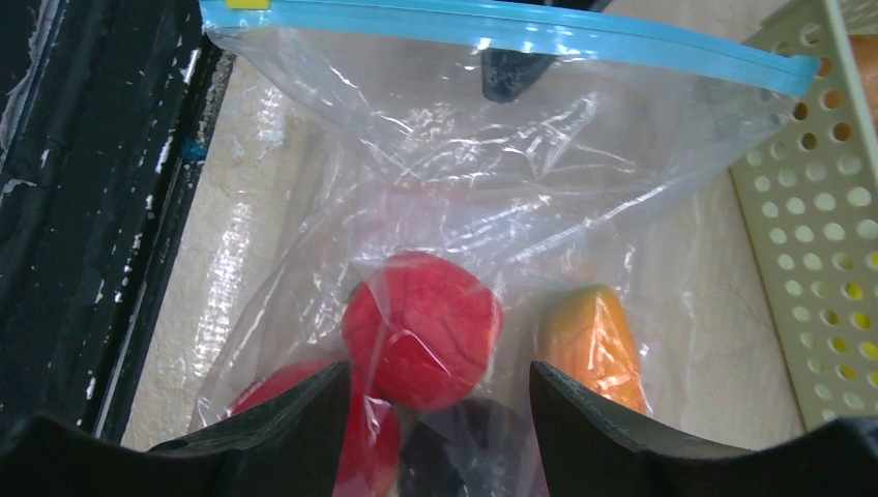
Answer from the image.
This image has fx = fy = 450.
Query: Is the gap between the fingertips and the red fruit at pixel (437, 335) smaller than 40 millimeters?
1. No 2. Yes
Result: 2.
